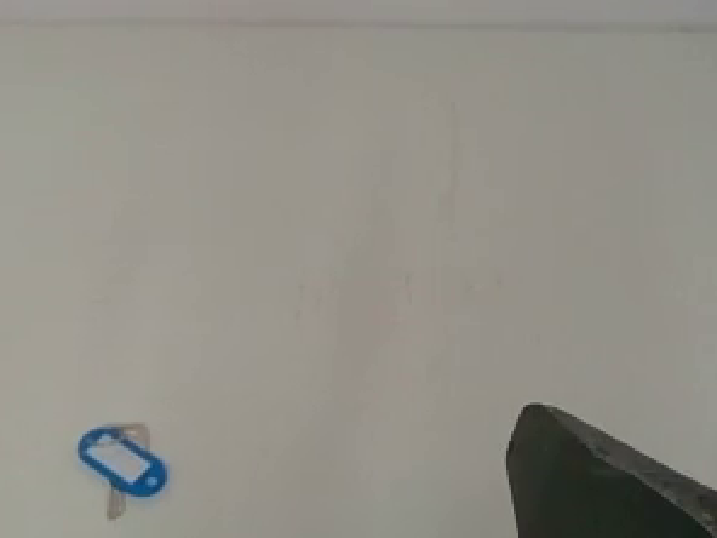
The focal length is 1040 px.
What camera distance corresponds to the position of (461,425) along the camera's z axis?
0.503 metres

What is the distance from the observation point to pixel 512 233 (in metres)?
0.600

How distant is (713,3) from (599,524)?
26.99 inches

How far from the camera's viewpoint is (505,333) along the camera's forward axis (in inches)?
21.46

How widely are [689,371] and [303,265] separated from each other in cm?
20.2

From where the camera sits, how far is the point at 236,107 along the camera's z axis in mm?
683

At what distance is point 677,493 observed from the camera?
0.365 ft

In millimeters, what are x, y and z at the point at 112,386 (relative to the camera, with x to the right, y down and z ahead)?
(-124, 59, 511)

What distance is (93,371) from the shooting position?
0.518 m

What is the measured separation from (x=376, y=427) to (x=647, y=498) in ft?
1.290

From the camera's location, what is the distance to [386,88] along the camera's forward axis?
699 millimetres

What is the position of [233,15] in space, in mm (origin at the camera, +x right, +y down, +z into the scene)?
(-92, -182, 753)

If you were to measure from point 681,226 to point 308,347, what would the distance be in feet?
0.735

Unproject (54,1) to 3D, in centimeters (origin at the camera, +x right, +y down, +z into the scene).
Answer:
(-22.4, -19.6, 74.6)

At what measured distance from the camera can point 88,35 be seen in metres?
0.745

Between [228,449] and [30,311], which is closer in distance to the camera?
[228,449]

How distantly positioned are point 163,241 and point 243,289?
0.203ft

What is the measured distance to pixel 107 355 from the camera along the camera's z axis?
1.724ft

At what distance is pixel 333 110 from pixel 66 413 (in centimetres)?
28.1

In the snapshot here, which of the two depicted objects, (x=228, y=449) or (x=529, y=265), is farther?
(x=529, y=265)
